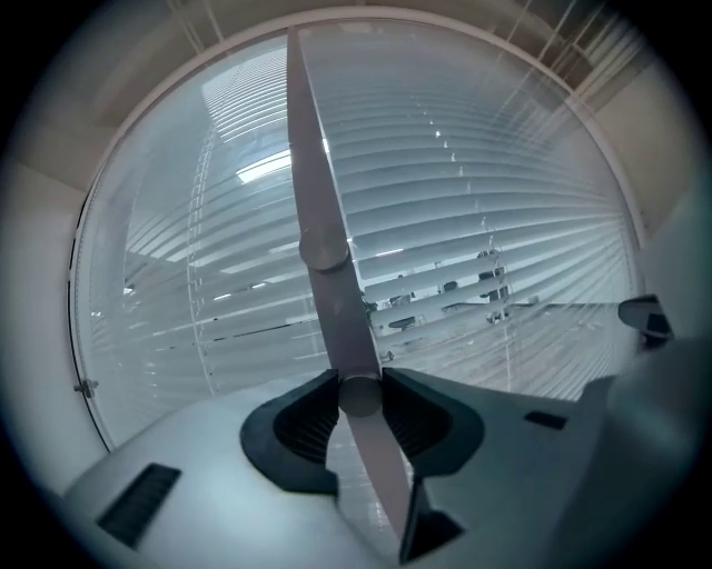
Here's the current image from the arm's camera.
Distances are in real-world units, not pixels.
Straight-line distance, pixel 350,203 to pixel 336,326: 0.12 m.
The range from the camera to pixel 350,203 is 0.15 m.
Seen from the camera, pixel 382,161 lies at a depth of 0.16 m.
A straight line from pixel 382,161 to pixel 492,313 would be 0.20 m long.
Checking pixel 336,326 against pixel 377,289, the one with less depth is pixel 336,326.
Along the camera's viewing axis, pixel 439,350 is 0.15 m out.
